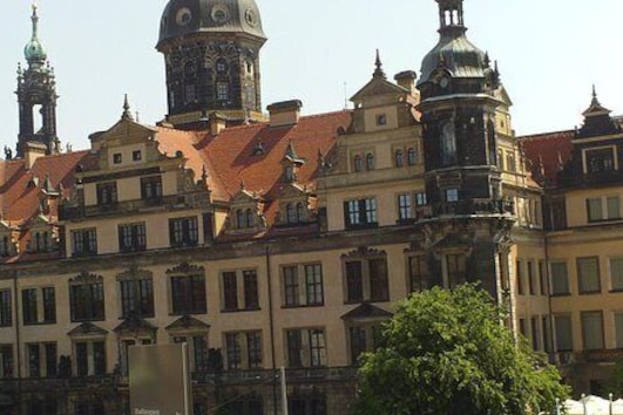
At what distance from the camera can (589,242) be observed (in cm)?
7128

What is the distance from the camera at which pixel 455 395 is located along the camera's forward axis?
5572 centimetres

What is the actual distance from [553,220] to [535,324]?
5.51 meters

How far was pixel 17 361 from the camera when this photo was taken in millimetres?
77877

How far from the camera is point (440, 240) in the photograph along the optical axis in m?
64.5

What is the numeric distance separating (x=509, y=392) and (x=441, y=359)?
10.8 ft

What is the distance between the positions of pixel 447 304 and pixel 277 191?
54.1 feet

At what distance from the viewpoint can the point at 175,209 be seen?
72.6 m

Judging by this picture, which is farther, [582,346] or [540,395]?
[582,346]

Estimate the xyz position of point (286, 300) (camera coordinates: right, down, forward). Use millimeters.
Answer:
(-1137, 4302, 69602)

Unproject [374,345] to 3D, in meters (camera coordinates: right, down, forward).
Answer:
(2.80, 6.08, 66.68)

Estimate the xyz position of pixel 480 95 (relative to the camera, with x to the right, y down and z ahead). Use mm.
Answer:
(7198, -4775, 64314)

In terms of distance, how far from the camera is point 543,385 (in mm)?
58900

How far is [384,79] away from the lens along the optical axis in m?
67.1

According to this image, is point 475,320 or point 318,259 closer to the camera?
point 475,320

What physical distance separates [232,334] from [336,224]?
756 centimetres

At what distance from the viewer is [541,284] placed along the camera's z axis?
71.1 metres

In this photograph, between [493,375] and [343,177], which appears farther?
[343,177]

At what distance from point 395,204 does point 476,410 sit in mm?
13749

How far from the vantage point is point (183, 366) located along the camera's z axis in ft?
41.8

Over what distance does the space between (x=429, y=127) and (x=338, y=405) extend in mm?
13006
